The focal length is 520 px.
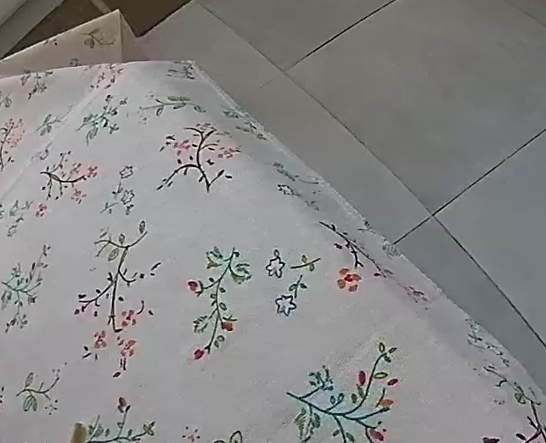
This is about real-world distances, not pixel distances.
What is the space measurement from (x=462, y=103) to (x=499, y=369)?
429mm

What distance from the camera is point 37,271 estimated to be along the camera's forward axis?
0.303 meters

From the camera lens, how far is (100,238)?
11.44 inches

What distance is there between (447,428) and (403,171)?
0.399 metres

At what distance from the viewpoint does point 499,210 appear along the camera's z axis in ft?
1.584

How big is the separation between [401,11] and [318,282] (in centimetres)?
56.5

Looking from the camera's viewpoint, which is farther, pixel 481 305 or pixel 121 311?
pixel 481 305

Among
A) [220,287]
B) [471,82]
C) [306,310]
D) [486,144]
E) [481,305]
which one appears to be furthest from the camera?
[471,82]

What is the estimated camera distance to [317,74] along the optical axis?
65.9cm

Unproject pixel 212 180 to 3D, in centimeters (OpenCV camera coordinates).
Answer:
(-3.1, -2.2, 27.4)

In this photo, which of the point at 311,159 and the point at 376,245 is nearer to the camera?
the point at 376,245

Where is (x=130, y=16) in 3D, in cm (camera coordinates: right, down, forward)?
(-26.5, -40.3, 92.6)

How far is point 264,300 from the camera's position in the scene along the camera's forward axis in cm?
22.9

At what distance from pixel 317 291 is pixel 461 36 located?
518mm

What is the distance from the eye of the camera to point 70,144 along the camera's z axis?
1.144 ft

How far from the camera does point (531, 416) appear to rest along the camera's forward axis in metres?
0.172

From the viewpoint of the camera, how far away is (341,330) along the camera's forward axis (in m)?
0.208

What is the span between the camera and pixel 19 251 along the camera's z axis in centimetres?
31.9

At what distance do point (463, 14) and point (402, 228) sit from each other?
328 mm

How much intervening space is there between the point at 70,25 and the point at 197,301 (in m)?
0.982

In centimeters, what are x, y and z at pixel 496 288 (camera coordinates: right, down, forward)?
(20.6, 5.4, 45.0)

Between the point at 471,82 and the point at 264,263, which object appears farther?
the point at 471,82

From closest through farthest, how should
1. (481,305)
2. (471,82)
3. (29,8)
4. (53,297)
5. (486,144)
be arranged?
(53,297), (481,305), (486,144), (471,82), (29,8)
